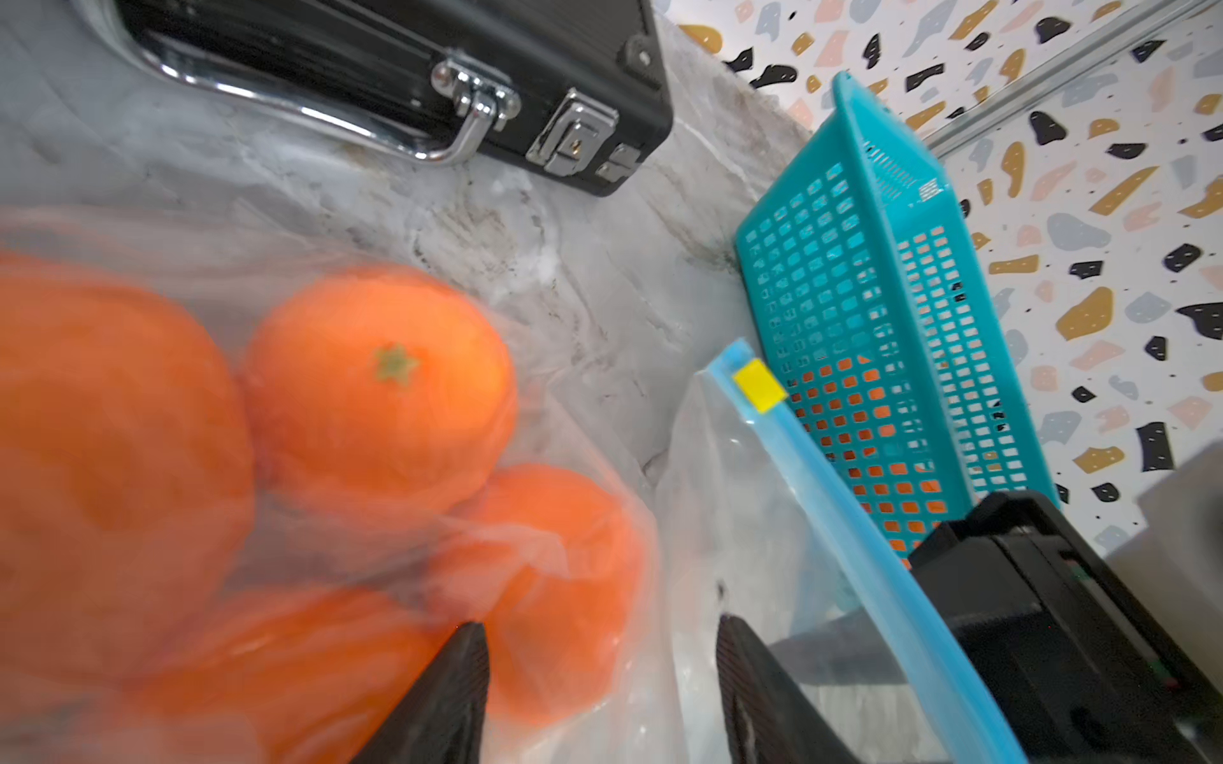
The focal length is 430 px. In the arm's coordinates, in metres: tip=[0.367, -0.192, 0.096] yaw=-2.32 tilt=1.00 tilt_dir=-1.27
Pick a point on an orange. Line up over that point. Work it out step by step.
Orange: at (125, 441)
Going straight down, the gripper lands at: (469, 611)
Gap right in the image ≈ -0.091 m
Gap up in the image ≈ 0.037 m
Image right, in the arm's axes = (cos(yaw), sin(yaw)) = (cos(-2.32), sin(-2.32)) = (-0.681, -0.732)
Image up, in the arm's axes = (-sin(yaw), cos(yaw)) = (0.732, -0.681)
Move = gap right × image right + gap up × image up = -0.091 × (-0.681, -0.732) + 0.037 × (0.732, -0.681) = (0.089, 0.041) m
Target = tip + move = (0.367, -0.192) + (0.089, 0.041) = (0.456, -0.151) m
Length of the move = √(0.089² + 0.041²) = 0.098 m
Lined up before moving (within 0.02 m)? 0.098 ≥ 0.02, so no
